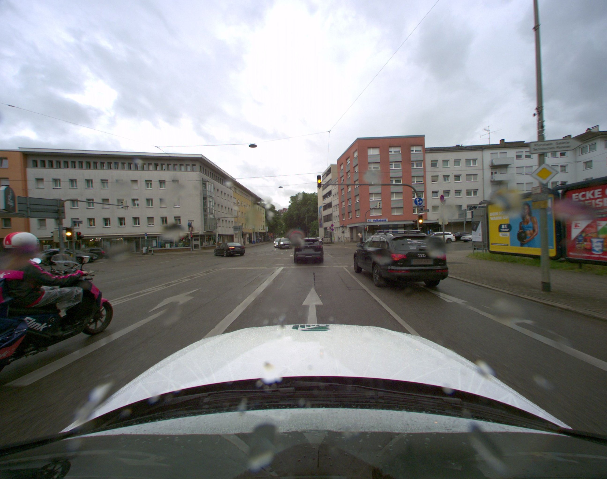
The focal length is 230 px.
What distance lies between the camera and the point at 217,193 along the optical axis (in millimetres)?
45863

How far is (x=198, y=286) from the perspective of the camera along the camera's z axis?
7559mm

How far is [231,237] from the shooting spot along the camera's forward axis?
5380 centimetres

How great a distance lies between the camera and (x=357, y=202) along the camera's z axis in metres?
42.6

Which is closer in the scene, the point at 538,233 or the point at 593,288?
the point at 593,288

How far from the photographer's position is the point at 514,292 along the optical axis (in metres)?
6.08

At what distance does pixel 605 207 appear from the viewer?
7397 mm

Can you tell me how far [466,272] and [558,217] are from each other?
155 inches

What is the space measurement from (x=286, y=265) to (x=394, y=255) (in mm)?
7855

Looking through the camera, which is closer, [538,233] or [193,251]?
[538,233]

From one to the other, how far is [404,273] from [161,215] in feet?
134

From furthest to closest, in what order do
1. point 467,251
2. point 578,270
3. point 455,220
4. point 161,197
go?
point 455,220 → point 161,197 → point 467,251 → point 578,270

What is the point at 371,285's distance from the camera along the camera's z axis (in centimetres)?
729

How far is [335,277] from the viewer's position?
885 cm

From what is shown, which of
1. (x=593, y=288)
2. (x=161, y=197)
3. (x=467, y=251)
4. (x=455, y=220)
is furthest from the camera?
(x=455, y=220)

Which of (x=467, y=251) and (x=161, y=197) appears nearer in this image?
(x=467, y=251)

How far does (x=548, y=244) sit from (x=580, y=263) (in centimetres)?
121

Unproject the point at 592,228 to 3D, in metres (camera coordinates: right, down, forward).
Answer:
(9.79, -0.31, 7.81)

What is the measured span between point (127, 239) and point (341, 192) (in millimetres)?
40930

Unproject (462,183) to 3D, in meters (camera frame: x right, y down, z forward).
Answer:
(28.12, -9.72, 41.26)

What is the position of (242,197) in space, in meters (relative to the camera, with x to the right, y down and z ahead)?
(-17.91, -10.98, 61.81)

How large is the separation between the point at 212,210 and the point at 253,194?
31323 millimetres

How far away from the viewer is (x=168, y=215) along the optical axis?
36909 millimetres
